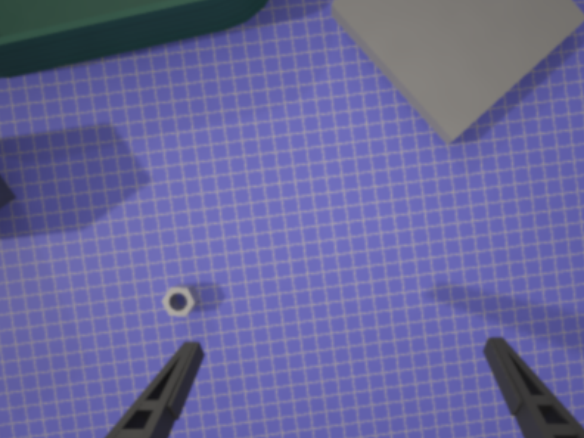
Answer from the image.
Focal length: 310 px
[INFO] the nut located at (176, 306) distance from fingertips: 113 mm.
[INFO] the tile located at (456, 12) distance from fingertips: 186 mm.
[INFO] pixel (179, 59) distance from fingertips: 183 mm.
